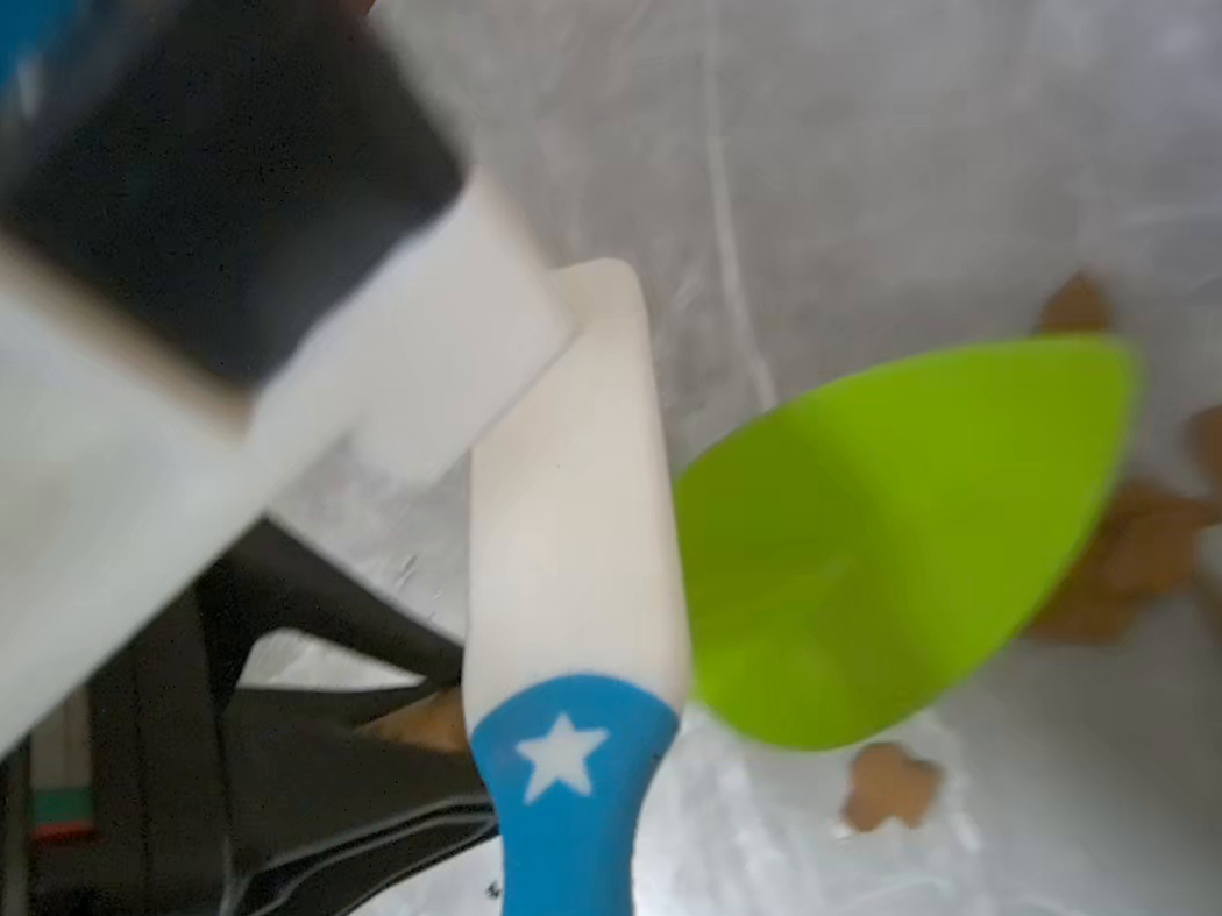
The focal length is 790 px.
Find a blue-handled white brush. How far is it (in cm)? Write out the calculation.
Location: (576, 639)
Edge pixels: (477, 761), (657, 762)
Size in pixels = √((657 − 477)² + (762 − 761)²) = 180 px
Physical size ≈ 2.4 cm
Depth = focal length × physical size / size in pixels = 790 × 2.4 / 180 = 10.5 cm
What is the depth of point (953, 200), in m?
0.267
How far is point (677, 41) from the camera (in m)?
0.347
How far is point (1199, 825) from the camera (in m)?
0.197
